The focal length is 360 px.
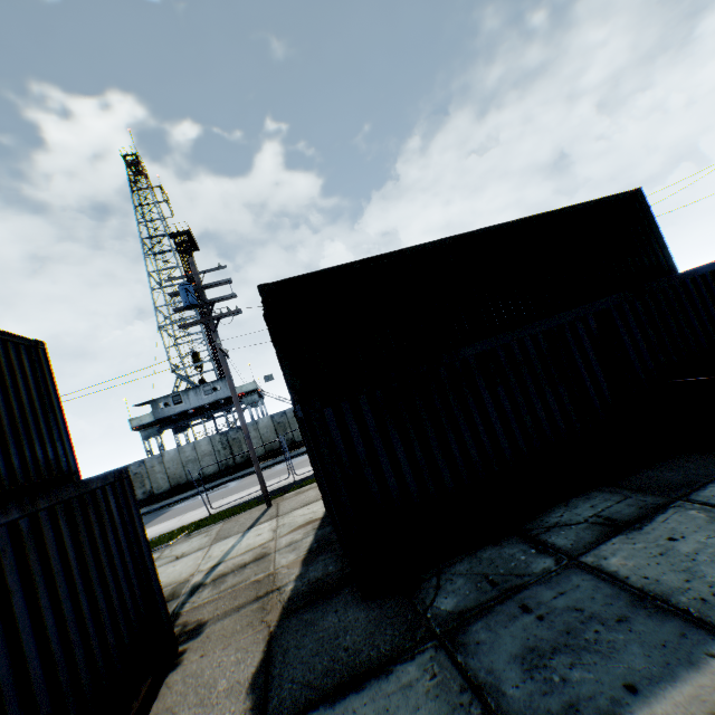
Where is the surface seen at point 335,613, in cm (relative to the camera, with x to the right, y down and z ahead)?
(-31, 369, 514)

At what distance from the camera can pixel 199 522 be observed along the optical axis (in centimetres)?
1433

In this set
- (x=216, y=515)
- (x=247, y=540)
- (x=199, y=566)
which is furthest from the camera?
(x=216, y=515)

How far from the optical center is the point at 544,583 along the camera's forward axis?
4.28m

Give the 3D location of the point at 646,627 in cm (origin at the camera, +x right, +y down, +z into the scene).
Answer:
(265, 247, 328)

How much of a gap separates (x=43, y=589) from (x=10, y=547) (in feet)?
1.88

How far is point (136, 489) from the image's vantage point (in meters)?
26.7

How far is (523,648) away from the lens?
3.51 m

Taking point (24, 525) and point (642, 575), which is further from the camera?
point (642, 575)

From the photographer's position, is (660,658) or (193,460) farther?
(193,460)

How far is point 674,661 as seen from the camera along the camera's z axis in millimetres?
2896

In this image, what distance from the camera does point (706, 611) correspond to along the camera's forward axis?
3.22 meters

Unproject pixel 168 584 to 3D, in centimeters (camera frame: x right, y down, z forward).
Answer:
(-461, 553, 870)

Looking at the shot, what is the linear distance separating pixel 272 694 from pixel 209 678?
4.07 feet

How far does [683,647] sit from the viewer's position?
2984 mm

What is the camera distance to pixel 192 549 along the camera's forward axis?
436 inches

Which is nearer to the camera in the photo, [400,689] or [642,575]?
[400,689]

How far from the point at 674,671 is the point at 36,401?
31.0 feet

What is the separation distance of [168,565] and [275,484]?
7.09m

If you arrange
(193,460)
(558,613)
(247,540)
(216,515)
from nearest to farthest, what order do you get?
(558,613) < (247,540) < (216,515) < (193,460)

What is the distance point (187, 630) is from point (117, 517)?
8.44ft

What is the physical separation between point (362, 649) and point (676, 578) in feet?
11.5

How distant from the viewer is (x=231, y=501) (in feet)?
51.8
